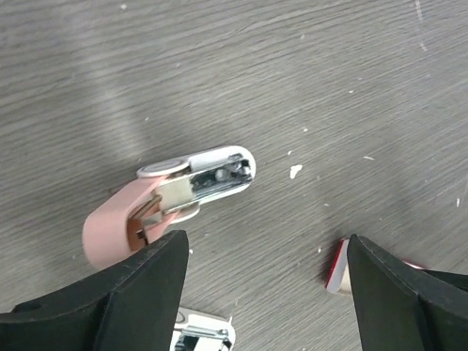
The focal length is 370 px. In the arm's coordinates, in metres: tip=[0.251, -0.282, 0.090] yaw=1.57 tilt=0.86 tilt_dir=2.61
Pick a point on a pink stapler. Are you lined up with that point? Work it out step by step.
Pink stapler: at (170, 189)
Going straight down, the gripper lands at: (201, 207)
Gap right in the image ~ -0.024 m
Gap up in the image ~ 0.015 m
Image right, in the arm's axes = (cos(yaw), sin(yaw)) = (cos(1.57), sin(1.57)) = (0.001, 1.000)
Image up, in the arm's axes = (-sin(yaw), cos(yaw)) = (-1.000, 0.001)
Move = gap right * image right + gap up * image up = -0.024 * (0.001, 1.000) + 0.015 * (-1.000, 0.001) = (-0.015, -0.024) m
Target = tip + move = (0.251, -0.282) + (-0.015, -0.024) = (0.236, -0.306) m
Distance to move = sqrt((-0.015)**2 + (-0.024)**2) = 0.028 m
Lined up (within 0.02 m)? 0.028 >= 0.02, so no
